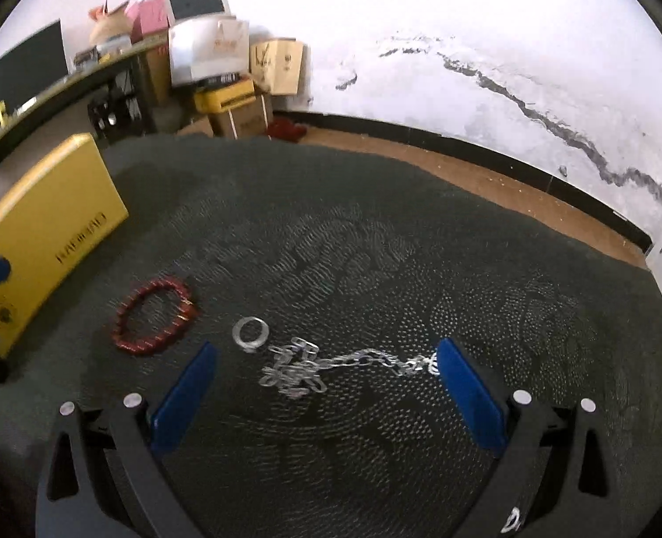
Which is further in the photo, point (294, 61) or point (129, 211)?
point (294, 61)

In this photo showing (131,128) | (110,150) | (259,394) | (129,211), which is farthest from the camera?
(131,128)

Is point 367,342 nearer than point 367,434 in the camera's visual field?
No

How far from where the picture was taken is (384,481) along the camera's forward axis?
95mm

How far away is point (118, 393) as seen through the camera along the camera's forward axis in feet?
0.395

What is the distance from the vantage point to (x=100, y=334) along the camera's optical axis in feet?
0.485

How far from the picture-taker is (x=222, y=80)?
1014 millimetres

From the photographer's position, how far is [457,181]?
3.487 ft

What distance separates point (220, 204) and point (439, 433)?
0.252 m

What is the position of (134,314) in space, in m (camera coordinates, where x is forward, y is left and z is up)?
(0.161, 0.145, -0.034)

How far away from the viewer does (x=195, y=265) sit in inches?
7.48

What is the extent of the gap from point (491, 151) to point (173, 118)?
1673 millimetres

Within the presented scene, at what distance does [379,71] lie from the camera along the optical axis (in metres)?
1.087

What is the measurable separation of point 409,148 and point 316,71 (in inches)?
27.17

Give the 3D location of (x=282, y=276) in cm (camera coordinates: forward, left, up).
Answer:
(18.0, 3.2, -0.5)

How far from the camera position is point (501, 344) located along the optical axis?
136 millimetres

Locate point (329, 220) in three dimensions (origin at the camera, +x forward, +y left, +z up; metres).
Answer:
(0.214, 0.001, 0.038)

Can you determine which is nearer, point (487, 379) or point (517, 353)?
point (487, 379)

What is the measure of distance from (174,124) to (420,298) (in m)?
1.592

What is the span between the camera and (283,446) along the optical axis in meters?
0.109

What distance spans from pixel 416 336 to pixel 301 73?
64.67 inches

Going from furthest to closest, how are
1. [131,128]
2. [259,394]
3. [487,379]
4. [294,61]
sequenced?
[294,61] → [131,128] → [259,394] → [487,379]

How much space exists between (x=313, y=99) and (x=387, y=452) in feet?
5.514
